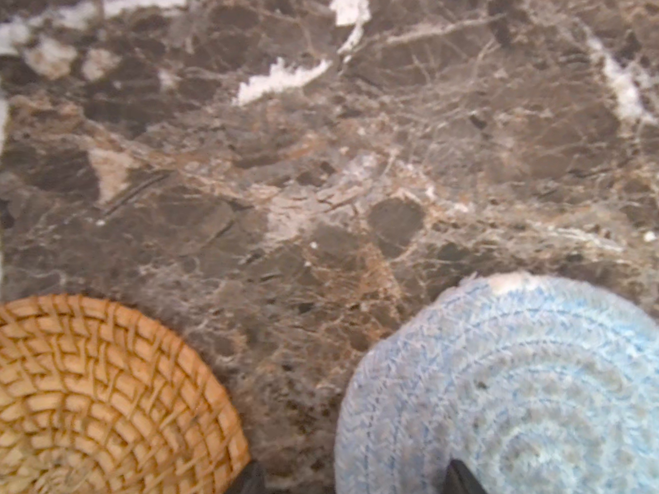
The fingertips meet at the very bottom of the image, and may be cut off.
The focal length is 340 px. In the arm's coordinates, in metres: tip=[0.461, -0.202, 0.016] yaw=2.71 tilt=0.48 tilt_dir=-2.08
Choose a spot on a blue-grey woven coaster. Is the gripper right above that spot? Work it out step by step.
Blue-grey woven coaster: at (531, 379)
Going straight down, the gripper lands at: (348, 481)
Error right in the image: about 0.052 m
Error up in the image: about 0.026 m
Image right, in the arm's axes = (cos(yaw), sin(yaw)) = (cos(2.71), sin(2.71)) = (-0.908, 0.418)
Image up, in the arm's axes = (-sin(yaw), cos(yaw)) = (-0.418, -0.908)
Move = error right * image right + error up * image up = 0.052 * (-0.908, 0.418) + 0.026 * (-0.418, -0.908) = (-0.058, -0.002) m
Goal = tip + move = (0.461, -0.202) + (-0.058, -0.002) = (0.403, -0.204) m
Length of the move = sqrt((-0.058)^2 + (-0.002)^2) = 0.058 m
Lined up (within 0.02 m)? 0.058 >= 0.02, so no
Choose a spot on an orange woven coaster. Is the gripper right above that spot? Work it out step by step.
Orange woven coaster: at (66, 445)
Going straight down, the gripper lands at: (348, 481)
Error right in the image: about -0.079 m
Error up in the image: about 0.010 m
Image right, in the arm's axes = (cos(yaw), sin(yaw)) = (cos(2.71), sin(2.71)) = (-0.908, 0.418)
Image up, in the arm's axes = (-sin(yaw), cos(yaw)) = (-0.418, -0.908)
Move = error right * image right + error up * image up = -0.079 * (-0.908, 0.418) + 0.010 * (-0.418, -0.908) = (0.068, -0.042) m
Goal = tip + move = (0.461, -0.202) + (0.068, -0.042) = (0.529, -0.244) m
Length of the move = sqrt(0.068^2 + (-0.042)^2) = 0.080 m
Lined up (within 0.02 m)? 0.080 >= 0.02, so no
